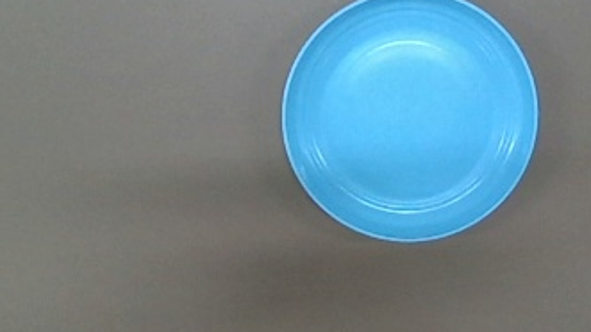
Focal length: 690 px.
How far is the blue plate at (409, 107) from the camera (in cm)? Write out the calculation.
Real size ~ 19.5 cm
Edge pixels: (283, 115), (536, 115)
Apparent size = 536 - 283 = 253 px
Distance = focal length * real size / apparent size = 690 * 19.5 / 253 = 53.2 cm
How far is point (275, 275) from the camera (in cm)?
57.8
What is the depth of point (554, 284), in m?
0.579
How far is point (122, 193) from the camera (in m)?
0.568
